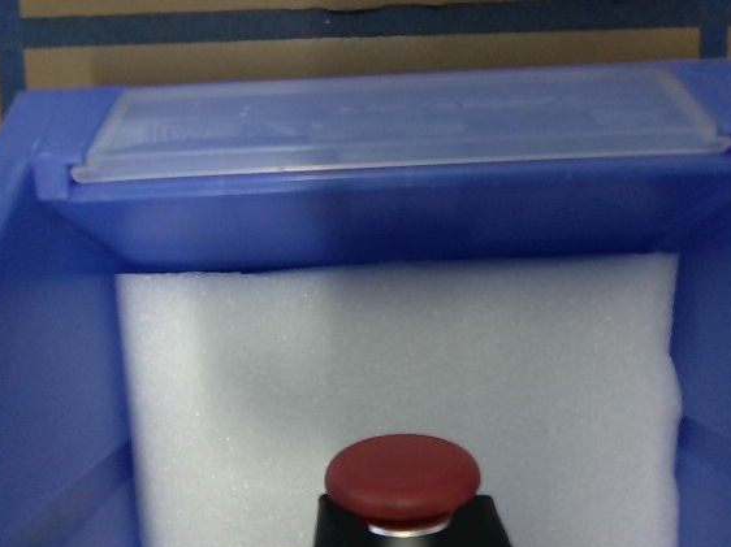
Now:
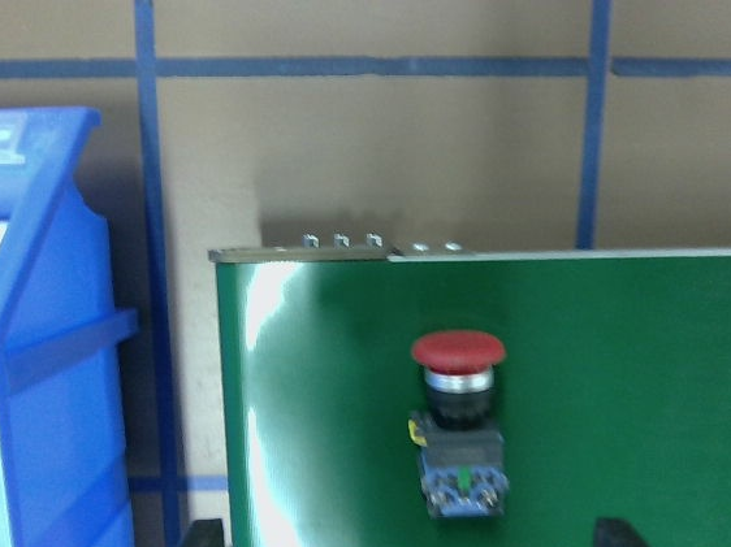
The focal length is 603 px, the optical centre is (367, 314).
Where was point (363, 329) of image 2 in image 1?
out of view
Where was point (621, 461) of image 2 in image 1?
out of view
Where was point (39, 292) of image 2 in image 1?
out of view
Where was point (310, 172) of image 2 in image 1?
out of view
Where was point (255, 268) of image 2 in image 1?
out of view
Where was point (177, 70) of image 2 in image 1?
out of view
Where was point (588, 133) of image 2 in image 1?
out of view
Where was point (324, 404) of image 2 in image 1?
out of view
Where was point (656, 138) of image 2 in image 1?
out of view
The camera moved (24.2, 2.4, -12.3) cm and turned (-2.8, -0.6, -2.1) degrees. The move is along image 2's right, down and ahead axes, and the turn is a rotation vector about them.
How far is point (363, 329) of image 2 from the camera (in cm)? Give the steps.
In image 1: out of view, so can't triangulate
Estimated depth ≈ 27.6 cm
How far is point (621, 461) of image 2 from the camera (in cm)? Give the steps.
In image 1: out of view, so can't triangulate
Estimated depth ≈ 28.7 cm
